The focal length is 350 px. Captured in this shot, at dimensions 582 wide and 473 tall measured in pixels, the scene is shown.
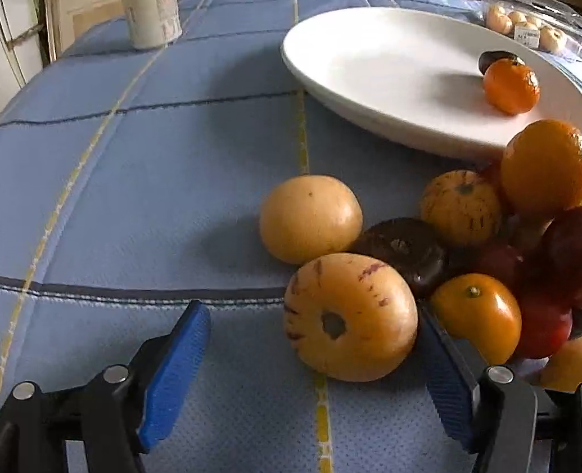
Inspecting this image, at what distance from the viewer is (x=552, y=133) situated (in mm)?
103

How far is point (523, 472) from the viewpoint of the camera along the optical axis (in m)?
0.04

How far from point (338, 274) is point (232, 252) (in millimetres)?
69

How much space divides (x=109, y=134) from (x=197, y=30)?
23.0cm

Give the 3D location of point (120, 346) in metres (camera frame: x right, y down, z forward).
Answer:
(-0.074, 0.048, 0.132)

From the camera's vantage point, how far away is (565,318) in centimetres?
10.0

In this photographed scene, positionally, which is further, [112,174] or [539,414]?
[112,174]

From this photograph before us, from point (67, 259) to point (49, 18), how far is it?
1456 millimetres

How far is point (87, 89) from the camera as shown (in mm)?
285

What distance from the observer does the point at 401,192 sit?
7.07 inches

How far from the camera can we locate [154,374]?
7.7 cm

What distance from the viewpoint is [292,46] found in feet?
0.76

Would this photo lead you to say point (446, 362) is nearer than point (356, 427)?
Yes

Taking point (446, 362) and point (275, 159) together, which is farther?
point (275, 159)

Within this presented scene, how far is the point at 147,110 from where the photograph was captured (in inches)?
9.75

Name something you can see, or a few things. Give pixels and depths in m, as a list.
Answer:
- white plate (364, 70): 0.260 m
- drink can (151, 10): 0.304 m
- striped yellow fruit (350, 316): 0.100 m

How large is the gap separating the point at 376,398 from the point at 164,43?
406mm

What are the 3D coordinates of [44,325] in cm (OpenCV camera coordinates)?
(-12.3, 4.6, 13.6)
